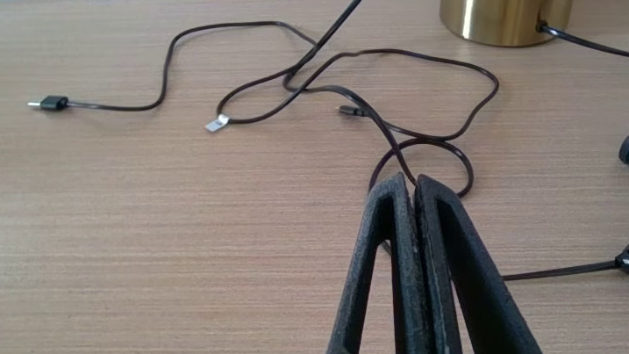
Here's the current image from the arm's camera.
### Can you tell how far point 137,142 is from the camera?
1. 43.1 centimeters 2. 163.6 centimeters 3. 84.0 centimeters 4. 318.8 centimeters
1

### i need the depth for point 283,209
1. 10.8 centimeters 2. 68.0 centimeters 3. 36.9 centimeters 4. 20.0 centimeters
3

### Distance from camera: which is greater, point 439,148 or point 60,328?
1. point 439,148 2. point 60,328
1

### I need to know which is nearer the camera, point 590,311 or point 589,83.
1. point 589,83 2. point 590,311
2

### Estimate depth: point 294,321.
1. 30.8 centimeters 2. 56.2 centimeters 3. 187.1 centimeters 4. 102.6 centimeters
1

